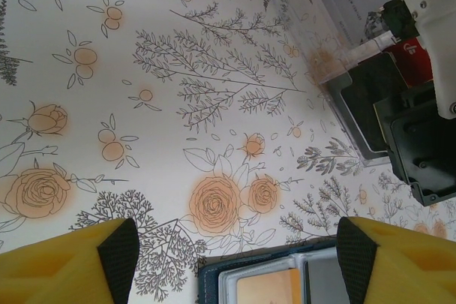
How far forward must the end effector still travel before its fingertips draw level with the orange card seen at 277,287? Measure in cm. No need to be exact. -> 6 centimetres
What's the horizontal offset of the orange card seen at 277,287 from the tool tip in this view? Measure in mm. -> Right by 31 millimetres
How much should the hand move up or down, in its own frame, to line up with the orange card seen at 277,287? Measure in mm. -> Down by 120 millimetres
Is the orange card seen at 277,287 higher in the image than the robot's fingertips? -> No
